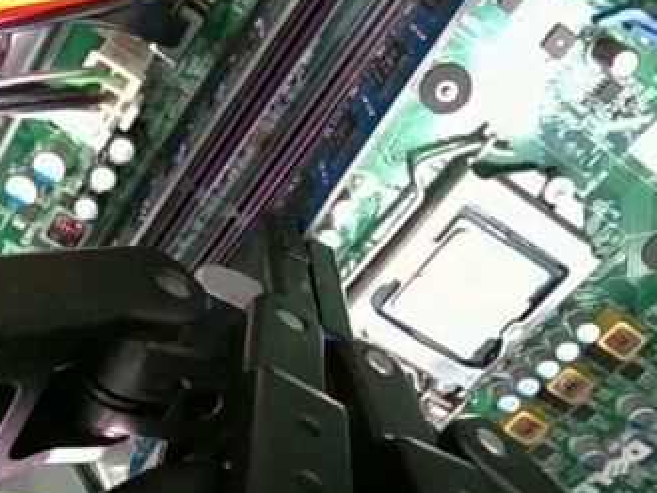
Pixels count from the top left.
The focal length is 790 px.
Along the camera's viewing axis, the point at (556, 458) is 249 mm out.
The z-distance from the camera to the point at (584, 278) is 213 mm.
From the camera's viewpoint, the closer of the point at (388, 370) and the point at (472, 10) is the point at (388, 370).
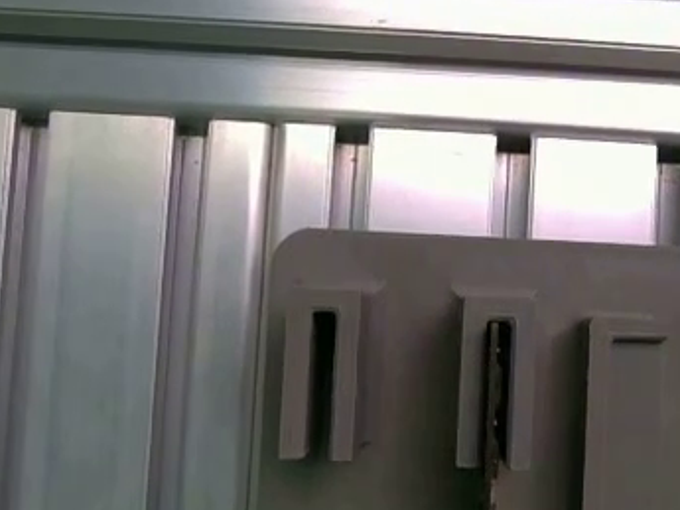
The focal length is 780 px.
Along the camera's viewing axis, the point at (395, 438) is 180 mm out.
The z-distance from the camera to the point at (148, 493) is 191 mm.
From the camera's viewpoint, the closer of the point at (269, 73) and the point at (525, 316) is the point at (525, 316).
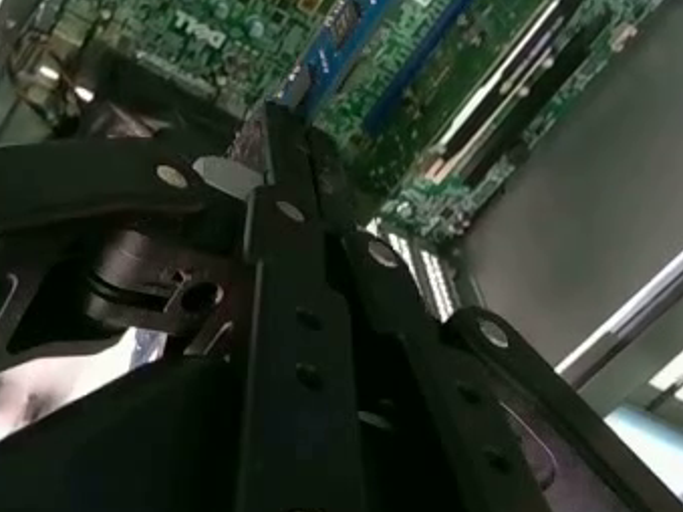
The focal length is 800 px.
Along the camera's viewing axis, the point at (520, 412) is 118 mm out.
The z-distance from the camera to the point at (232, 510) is 67 mm.
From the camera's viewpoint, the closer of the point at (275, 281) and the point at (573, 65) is the point at (275, 281).
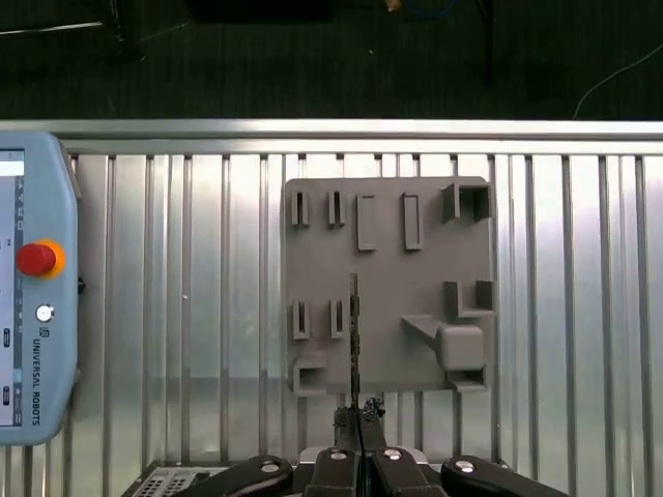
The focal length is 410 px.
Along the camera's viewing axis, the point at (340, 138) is 433 mm out.
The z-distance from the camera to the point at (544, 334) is 423 mm.
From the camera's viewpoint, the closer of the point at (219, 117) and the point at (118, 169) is the point at (118, 169).
